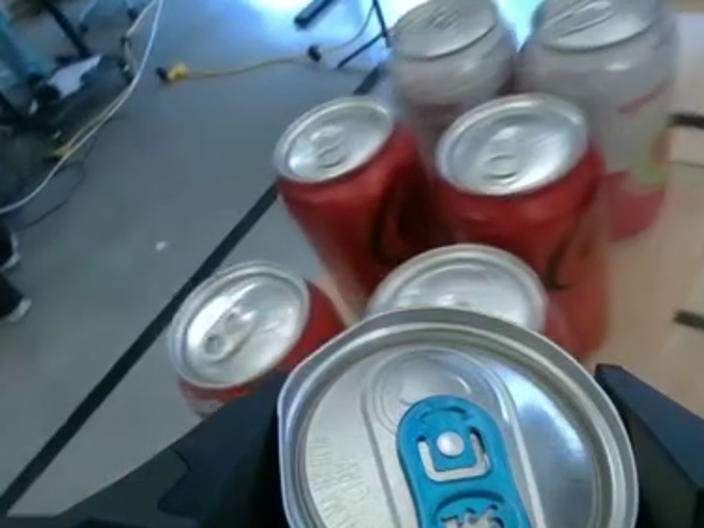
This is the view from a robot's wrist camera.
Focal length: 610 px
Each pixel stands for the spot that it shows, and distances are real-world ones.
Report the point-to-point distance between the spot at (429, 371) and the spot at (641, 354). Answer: 40.4cm.
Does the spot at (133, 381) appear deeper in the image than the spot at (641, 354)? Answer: Yes.
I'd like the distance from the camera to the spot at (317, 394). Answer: 9.1cm.
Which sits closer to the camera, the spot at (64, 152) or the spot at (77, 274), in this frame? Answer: The spot at (77, 274).
